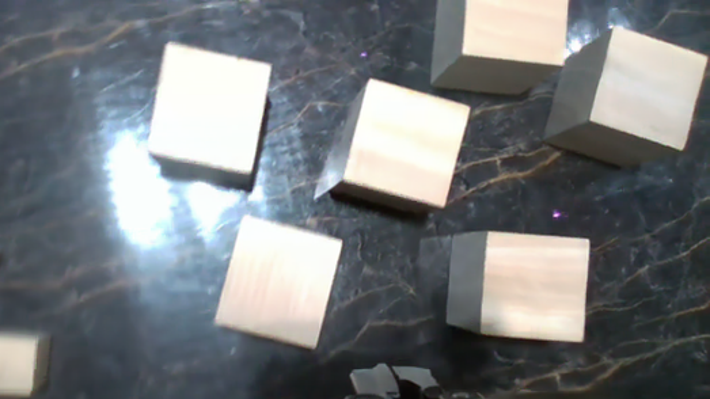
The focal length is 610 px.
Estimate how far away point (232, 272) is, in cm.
33.4
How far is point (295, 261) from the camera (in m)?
0.34
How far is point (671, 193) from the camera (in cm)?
41.9
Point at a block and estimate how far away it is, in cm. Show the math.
Position in the image: (633, 76)
Edge pixels: (607, 162), (646, 35)
Apparent size = √((646 - 607)² + (162 - 35)²) = 133 px
Physical size ≈ 8.1 cm
Distance = focal length × physical size / apparent size = 610 × 8.1 / 133 = 37.2 cm
